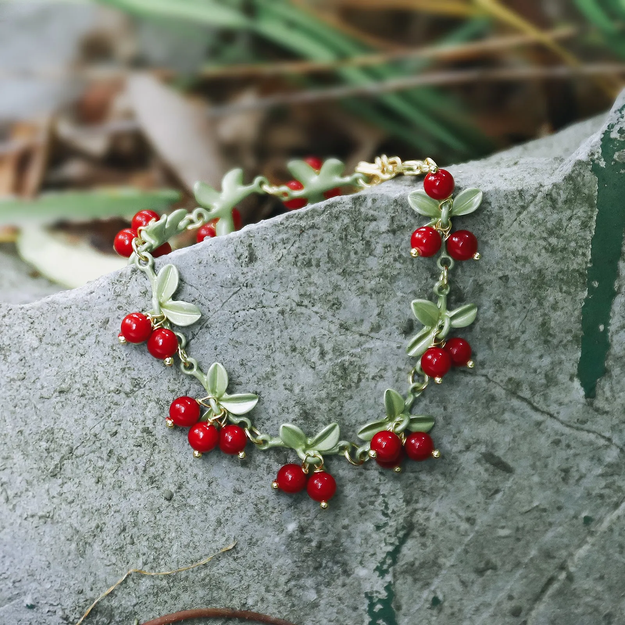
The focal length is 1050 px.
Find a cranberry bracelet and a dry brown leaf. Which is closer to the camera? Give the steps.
Cranberry bracelet: at (232, 409), depth ≈ 18.3 cm
Dry brown leaf: at (177, 130), depth ≈ 25.2 cm
Depths: 18.3 < 25.2
Closer: cranberry bracelet
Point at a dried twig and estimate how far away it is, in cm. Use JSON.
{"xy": [387, 58], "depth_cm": 26.3}
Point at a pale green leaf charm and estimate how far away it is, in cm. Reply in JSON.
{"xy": [181, 312], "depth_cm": 18.2}
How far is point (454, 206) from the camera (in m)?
0.181
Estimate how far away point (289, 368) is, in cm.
18.4
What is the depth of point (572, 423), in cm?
18.2
